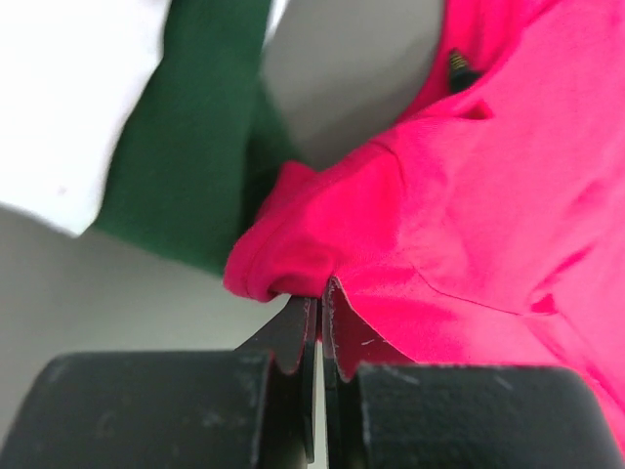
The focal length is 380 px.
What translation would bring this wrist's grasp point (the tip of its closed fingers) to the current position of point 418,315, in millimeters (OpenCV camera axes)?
(49, 20, 38)

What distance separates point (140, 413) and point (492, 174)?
0.19 metres

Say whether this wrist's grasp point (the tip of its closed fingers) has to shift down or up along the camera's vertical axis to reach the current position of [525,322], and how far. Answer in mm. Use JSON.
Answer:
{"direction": "down", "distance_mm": 35}

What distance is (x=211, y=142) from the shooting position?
11.2 cm

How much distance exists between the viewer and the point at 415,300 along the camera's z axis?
0.607ft

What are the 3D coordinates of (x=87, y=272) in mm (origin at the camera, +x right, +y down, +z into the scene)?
(-82, 13, 134)

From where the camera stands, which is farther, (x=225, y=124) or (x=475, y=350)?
(x=475, y=350)

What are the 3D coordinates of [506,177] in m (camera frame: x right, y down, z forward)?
(0.096, -0.030, 0.194)

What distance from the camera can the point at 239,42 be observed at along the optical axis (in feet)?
0.34

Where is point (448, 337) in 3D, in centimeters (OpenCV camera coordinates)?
(6.8, 5.3, 19.7)

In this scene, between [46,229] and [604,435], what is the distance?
14.6cm

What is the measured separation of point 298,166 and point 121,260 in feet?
0.24

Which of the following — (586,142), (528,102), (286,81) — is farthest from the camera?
(586,142)

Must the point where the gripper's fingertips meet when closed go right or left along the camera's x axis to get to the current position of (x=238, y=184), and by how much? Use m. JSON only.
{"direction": "left", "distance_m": 0.026}

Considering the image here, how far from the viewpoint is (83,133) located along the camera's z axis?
9.4cm

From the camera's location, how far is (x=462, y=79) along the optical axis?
0.17m

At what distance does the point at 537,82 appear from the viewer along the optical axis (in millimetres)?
184

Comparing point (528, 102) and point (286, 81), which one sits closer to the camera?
point (286, 81)

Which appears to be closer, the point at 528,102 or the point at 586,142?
the point at 528,102

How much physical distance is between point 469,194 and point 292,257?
108 mm

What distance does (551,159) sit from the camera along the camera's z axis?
0.669 ft

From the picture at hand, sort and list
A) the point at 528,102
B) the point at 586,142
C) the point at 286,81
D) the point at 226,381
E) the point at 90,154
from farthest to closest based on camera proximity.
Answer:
the point at 586,142, the point at 528,102, the point at 286,81, the point at 90,154, the point at 226,381

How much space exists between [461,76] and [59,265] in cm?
17.5

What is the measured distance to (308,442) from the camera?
67 mm

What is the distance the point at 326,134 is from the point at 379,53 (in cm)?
3.8

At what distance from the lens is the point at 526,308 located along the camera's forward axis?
228 millimetres

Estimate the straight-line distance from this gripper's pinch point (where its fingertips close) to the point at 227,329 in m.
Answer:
0.05
